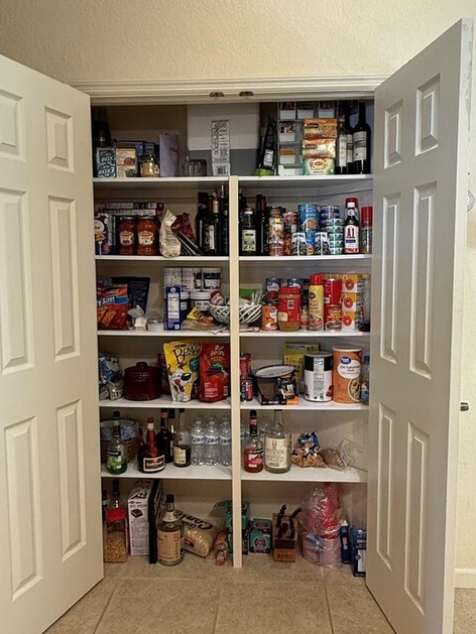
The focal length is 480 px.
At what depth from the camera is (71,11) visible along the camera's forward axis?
6.24 ft

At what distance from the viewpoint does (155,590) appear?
2.07m

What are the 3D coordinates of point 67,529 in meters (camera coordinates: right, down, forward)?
(-0.67, 0.83, 1.91)

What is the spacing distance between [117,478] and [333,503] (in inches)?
41.2

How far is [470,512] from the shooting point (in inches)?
80.3

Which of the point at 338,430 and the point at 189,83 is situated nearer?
the point at 189,83

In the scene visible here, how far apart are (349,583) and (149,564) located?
0.90m

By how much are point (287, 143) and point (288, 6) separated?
51 cm

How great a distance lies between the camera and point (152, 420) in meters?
2.24

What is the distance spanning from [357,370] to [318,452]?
0.47 meters

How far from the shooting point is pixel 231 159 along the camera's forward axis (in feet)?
7.12

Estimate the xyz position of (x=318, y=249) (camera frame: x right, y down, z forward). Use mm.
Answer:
(352, -298, 2113)

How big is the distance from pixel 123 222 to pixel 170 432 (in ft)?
3.35

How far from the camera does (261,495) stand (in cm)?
248

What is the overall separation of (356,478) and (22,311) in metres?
1.54

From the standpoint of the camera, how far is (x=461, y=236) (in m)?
1.38

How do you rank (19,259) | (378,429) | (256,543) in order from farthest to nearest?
(256,543)
(378,429)
(19,259)

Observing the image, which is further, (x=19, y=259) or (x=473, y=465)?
(x=473, y=465)

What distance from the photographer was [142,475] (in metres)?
2.21

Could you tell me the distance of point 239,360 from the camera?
2141mm

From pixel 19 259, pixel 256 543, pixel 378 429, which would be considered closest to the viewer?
pixel 19 259

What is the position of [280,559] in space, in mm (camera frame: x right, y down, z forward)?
(197, 1117, 2247)

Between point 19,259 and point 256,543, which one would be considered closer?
point 19,259
